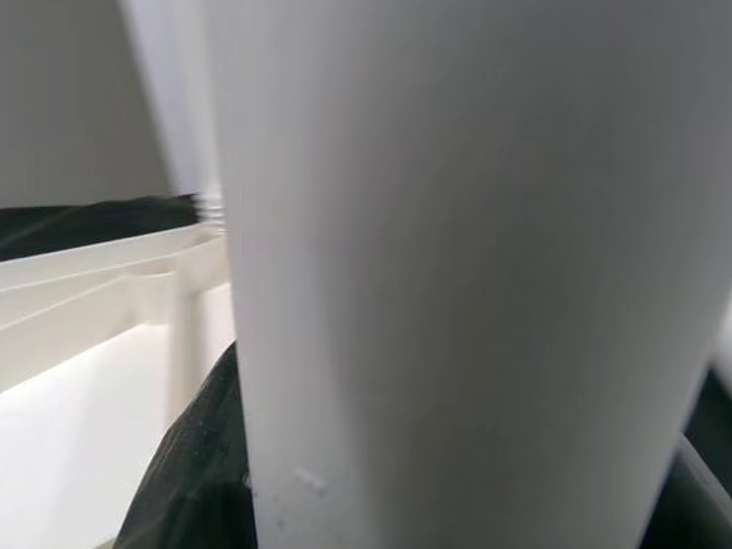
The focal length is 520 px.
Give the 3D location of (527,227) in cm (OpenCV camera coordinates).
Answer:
(1.5, -0.4, 4.8)

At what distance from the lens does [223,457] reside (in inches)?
2.40

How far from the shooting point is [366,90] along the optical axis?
4.8cm

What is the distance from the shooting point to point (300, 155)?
51 mm

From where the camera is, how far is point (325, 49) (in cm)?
4.8

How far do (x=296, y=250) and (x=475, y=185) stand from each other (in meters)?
0.019

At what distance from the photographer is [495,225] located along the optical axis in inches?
1.88

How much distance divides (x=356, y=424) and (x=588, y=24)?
1.75 inches

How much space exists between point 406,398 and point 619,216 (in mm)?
28

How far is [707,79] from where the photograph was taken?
4.7 centimetres

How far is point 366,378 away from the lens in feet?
0.182

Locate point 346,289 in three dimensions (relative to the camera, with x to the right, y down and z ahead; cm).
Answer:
(-0.2, 0.2, 5.4)

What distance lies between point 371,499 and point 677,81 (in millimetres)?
52

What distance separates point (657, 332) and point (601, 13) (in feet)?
0.109

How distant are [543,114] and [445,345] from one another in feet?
0.077

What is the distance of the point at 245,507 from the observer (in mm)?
61

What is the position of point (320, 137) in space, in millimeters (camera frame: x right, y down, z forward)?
(-4, -13, 51)

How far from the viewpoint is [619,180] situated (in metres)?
0.048
